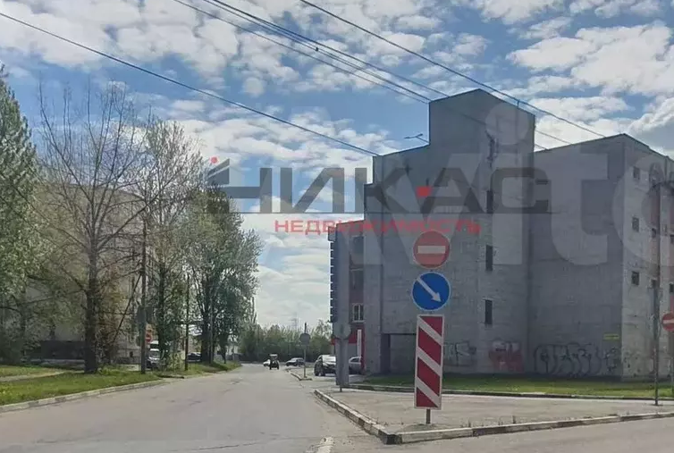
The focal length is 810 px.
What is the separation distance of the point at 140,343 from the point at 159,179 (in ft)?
36.4

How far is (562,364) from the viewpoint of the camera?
161ft

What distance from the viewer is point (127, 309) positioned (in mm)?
44278

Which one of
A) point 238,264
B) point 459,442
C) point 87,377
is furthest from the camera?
point 238,264

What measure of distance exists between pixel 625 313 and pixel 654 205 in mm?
7415

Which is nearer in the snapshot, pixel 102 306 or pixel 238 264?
pixel 102 306

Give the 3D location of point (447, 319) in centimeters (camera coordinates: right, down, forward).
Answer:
(657, 552, 4832)

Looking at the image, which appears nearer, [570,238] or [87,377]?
[87,377]

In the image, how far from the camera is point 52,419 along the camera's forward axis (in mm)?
18574

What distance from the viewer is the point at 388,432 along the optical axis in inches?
530

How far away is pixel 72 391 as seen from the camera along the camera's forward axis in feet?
91.9

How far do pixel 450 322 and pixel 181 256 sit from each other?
16569 millimetres

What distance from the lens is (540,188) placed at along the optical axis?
50714 millimetres

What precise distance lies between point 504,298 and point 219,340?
38.6 meters

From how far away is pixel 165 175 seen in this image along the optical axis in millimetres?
39580

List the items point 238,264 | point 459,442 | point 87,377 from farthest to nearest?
point 238,264 → point 87,377 → point 459,442

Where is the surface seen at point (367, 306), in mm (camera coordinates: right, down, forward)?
(2086, 5329, 54768)

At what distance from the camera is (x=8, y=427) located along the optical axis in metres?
16.4

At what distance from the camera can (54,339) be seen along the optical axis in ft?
209

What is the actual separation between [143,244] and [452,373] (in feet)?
65.5

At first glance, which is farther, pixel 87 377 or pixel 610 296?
pixel 610 296

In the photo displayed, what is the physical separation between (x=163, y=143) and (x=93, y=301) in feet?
26.7

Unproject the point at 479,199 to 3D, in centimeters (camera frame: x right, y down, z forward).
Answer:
(854, -160, 4830)
